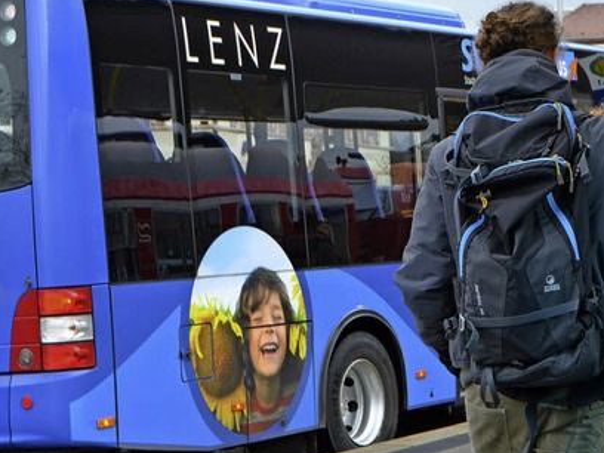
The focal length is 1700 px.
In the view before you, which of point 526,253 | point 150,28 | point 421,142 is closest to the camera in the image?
point 526,253

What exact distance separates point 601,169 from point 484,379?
0.59 m

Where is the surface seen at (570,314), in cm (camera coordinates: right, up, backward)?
(62, -20, -389)

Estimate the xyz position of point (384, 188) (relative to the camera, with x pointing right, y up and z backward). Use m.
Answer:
(0.53, 0.24, -10.98)

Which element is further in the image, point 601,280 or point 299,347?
point 299,347

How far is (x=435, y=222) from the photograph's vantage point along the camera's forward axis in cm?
423

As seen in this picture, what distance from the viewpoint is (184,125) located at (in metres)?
9.18

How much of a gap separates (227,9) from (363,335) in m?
2.31

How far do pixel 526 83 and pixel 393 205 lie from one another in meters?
6.97

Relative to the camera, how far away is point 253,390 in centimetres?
954

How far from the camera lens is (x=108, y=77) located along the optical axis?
28.4 ft

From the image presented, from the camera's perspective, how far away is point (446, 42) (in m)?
11.9

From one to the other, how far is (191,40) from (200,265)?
48.9 inches

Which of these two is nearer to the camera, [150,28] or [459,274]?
[459,274]

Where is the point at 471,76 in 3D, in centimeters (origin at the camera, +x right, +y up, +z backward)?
(121, 107, -1210)

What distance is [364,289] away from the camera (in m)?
10.6

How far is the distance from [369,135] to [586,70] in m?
3.62

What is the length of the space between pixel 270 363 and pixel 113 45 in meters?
2.10

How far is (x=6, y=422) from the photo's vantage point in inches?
327

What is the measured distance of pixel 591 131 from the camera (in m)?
4.14

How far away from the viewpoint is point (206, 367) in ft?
30.1

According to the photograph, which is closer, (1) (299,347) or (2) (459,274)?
(2) (459,274)

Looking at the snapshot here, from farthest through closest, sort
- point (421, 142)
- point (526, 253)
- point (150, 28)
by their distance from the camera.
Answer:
point (421, 142), point (150, 28), point (526, 253)
